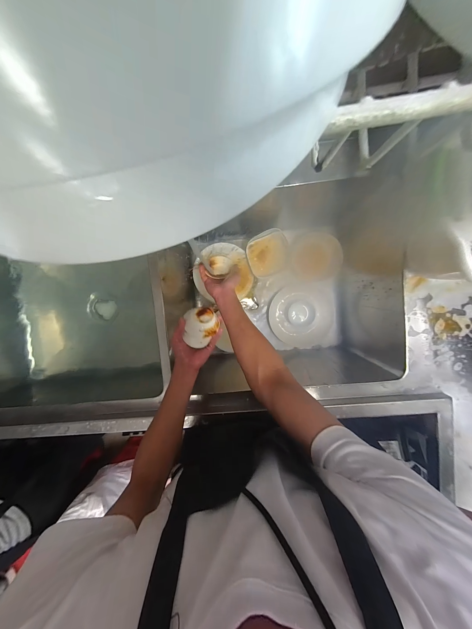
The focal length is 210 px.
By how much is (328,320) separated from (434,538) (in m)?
0.760

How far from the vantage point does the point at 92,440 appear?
106.2 cm

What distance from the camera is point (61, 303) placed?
30.11 inches

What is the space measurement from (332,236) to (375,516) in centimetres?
81.1

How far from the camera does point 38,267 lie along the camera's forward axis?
66.9cm

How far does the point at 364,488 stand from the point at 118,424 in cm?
58.9

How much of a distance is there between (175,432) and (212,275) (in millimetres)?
404

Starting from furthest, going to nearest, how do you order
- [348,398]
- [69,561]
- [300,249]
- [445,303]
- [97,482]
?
[97,482], [300,249], [348,398], [445,303], [69,561]

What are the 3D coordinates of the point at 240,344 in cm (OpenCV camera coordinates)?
(1.0, 6.2, 45.0)

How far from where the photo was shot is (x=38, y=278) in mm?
683

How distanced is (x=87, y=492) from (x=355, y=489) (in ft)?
4.704

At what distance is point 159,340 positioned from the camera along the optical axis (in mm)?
577

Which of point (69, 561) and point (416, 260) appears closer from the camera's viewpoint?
point (69, 561)

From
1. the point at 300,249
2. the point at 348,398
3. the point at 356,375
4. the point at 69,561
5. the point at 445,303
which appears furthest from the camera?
the point at 300,249

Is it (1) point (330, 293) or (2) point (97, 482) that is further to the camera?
(2) point (97, 482)

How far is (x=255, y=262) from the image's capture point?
83.3cm

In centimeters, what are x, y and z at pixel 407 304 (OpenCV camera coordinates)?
(42.9, -2.5, 53.6)

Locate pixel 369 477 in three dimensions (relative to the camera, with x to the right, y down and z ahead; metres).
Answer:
(0.141, 0.173, 0.228)

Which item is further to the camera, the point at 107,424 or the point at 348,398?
the point at 348,398

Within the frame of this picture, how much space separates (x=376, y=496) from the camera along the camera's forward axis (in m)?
0.207

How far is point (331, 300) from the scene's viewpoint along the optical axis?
0.855m

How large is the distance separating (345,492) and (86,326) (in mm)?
978

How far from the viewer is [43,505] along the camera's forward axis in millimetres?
817
